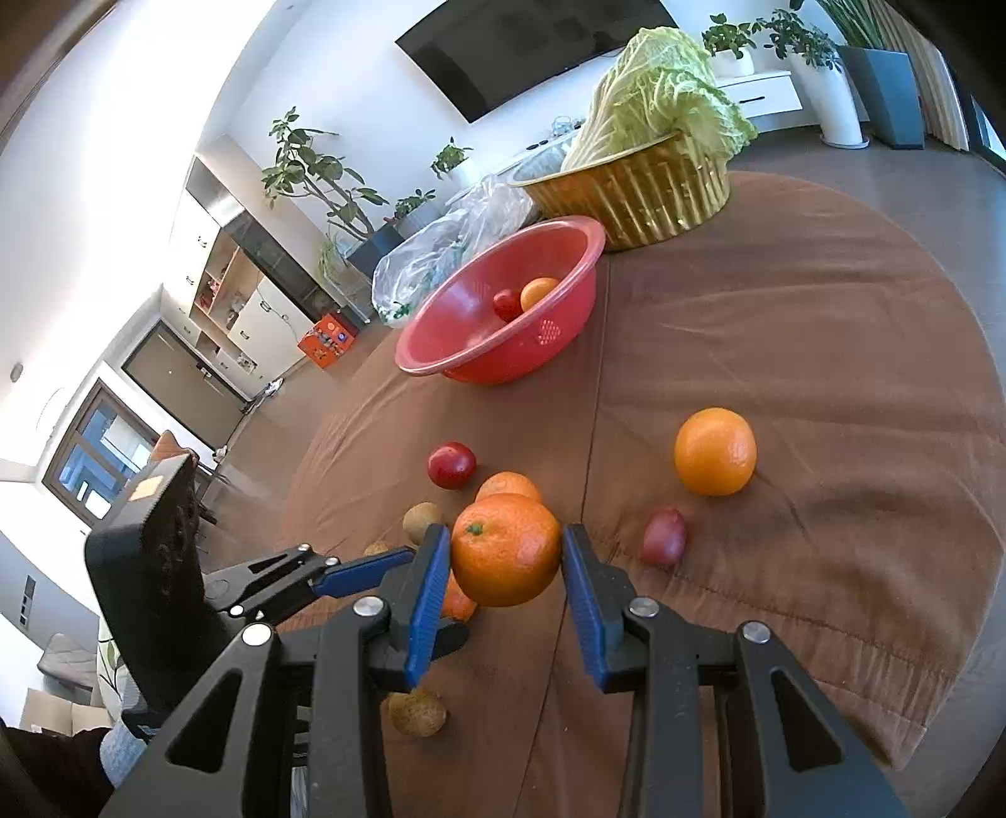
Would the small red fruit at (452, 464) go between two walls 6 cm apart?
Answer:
yes
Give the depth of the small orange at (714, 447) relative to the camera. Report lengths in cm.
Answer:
13.1 cm
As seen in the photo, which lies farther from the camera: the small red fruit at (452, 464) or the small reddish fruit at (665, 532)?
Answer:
the small red fruit
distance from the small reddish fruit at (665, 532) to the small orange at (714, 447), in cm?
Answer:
3.8 cm
